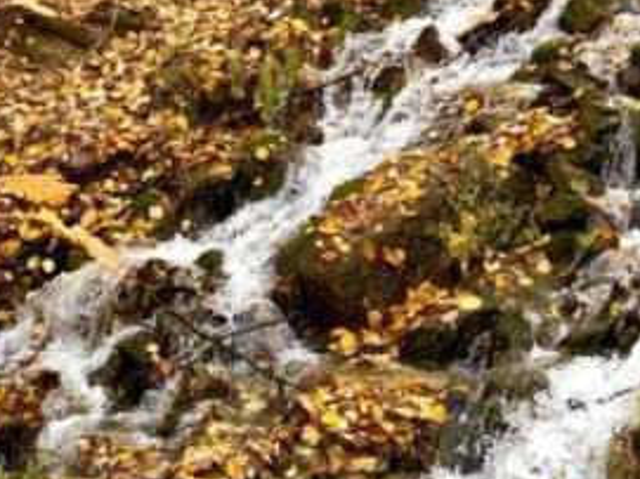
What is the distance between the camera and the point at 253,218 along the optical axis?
26.8ft

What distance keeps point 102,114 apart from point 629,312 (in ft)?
15.1

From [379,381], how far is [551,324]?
123 cm

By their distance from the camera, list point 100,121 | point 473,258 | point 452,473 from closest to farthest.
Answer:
point 452,473, point 473,258, point 100,121

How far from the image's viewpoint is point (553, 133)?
785 cm

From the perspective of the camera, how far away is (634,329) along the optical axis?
22.0 ft

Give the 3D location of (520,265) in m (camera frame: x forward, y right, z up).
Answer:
(7.20, 1.35, -0.18)

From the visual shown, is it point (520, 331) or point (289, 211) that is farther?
point (289, 211)

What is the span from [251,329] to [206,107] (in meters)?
2.60

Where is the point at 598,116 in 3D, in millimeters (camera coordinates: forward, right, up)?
(7967, 2062, 927)

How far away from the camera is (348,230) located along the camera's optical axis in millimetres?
7431

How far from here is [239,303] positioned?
736 cm

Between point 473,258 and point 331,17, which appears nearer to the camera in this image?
point 473,258

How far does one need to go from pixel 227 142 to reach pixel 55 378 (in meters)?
2.68

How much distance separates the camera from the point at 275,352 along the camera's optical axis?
7.09m

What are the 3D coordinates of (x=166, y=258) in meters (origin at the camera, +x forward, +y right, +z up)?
(7.61, -1.17, -0.14)

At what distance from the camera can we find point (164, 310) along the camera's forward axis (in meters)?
7.20

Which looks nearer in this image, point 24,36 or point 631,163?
point 631,163

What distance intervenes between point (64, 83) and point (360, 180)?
3.02 meters

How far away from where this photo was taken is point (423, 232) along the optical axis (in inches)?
288

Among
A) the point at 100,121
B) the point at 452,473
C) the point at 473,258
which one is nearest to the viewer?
the point at 452,473

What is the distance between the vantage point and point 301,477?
19.3 feet

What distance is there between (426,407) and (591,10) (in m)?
4.66
